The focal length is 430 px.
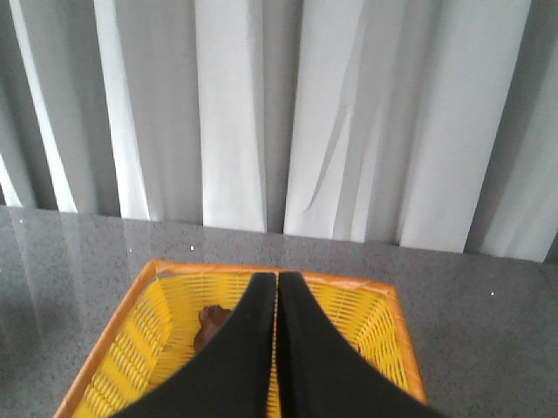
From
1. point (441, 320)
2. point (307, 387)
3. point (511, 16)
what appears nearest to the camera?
point (307, 387)

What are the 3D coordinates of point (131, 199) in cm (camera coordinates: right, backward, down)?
(-23.2, -69.0, 0.2)

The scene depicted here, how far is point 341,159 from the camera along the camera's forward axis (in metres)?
0.606

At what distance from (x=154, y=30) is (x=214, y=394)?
0.580 meters

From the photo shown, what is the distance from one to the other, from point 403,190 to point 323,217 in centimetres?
12.7

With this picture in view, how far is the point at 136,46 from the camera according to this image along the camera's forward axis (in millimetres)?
556

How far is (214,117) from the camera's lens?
0.607 m

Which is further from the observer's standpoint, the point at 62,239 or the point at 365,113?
the point at 62,239

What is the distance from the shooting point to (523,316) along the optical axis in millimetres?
559

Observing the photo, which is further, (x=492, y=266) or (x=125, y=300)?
(x=492, y=266)

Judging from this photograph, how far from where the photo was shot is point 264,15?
1.729 ft

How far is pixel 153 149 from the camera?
2.114 feet

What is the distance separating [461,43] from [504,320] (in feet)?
1.138

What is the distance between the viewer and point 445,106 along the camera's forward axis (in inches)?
21.60

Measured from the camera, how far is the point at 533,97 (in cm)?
54.0

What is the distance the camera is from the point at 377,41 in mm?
521

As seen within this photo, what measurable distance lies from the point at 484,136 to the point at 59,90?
579 millimetres

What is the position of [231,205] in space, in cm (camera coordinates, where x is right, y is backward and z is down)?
(-7.1, -68.3, 1.0)

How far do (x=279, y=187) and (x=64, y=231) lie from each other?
13.25 inches

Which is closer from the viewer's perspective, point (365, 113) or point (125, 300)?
point (125, 300)

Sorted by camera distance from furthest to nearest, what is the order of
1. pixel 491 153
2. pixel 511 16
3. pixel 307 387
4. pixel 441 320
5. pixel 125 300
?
pixel 491 153 > pixel 441 320 > pixel 511 16 > pixel 125 300 > pixel 307 387

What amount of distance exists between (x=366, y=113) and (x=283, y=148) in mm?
132

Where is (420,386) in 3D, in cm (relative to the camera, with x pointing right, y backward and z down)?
(12.6, -37.7, 16.3)
